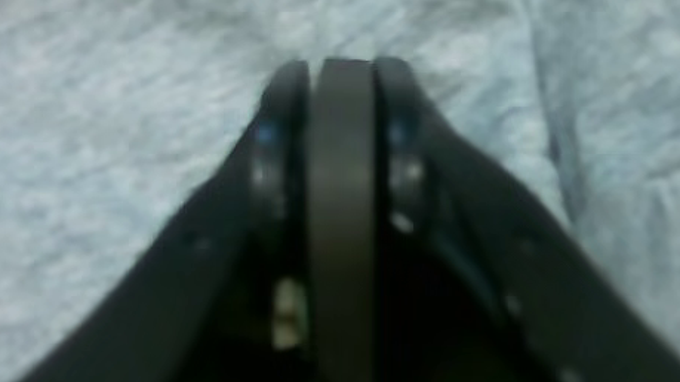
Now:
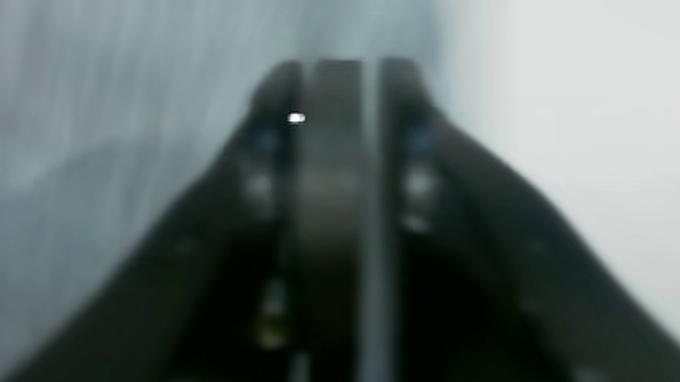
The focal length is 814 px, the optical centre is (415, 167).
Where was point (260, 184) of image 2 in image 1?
on the gripper
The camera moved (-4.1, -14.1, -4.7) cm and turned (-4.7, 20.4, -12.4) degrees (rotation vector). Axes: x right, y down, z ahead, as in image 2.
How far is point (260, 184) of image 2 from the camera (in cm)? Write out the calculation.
Same point in image 1: it moves with the camera, so can't triangulate
Estimated depth ≈ 9.3 cm
